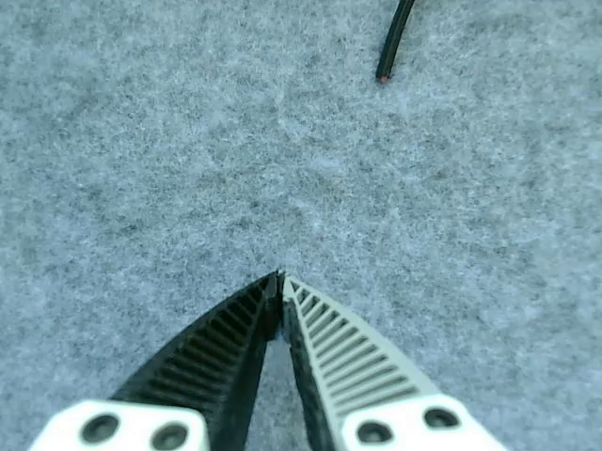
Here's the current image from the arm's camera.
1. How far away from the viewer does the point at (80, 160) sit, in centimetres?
14.3 centimetres
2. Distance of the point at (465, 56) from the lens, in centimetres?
13.7 centimetres
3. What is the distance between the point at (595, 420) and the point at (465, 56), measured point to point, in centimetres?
11.8 centimetres
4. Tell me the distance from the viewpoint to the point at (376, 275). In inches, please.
5.2 inches
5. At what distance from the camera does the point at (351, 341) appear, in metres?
0.096 metres
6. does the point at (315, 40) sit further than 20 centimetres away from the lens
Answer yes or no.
no
